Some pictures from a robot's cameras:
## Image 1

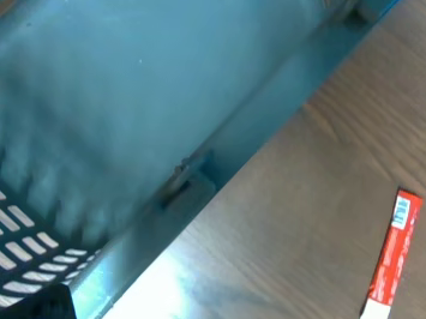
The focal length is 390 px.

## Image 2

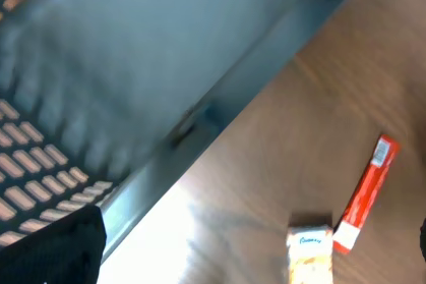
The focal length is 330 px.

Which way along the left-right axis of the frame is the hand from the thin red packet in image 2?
left
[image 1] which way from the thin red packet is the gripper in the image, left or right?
left
